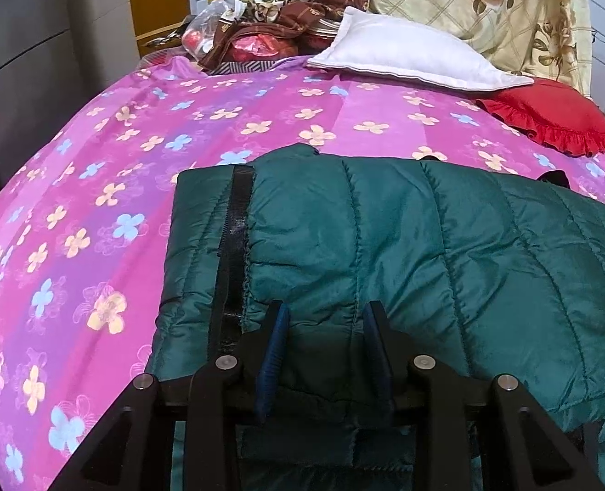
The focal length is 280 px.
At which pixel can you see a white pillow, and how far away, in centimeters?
(400, 53), 41.2 centimeters

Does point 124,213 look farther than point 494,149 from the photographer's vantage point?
No

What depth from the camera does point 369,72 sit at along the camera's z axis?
0.436 meters

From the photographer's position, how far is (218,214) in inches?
5.84

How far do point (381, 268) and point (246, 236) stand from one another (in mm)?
62

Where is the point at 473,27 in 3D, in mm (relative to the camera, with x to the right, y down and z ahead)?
(457, -605, 493)

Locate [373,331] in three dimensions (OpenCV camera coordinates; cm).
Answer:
(2.4, 3.1, 9.4)

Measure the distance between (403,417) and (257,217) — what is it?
0.103 meters

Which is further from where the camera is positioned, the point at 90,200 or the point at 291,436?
the point at 90,200

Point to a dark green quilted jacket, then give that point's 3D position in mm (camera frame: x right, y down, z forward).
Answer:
[442,241], at (63, -1, 117)

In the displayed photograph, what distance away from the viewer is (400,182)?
5.21 inches

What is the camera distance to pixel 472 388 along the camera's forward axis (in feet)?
0.208

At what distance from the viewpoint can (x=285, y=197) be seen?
133mm

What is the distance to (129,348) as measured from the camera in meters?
0.156

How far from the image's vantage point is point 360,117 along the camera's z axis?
1.110ft

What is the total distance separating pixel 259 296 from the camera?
4.61 inches

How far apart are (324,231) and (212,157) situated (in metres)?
0.223

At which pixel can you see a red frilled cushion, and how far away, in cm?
(552,113), 29.8 cm

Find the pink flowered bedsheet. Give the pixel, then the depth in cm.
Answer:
[97, 204], 26.1 cm

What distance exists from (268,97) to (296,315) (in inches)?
15.42

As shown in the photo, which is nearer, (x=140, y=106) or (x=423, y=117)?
(x=423, y=117)
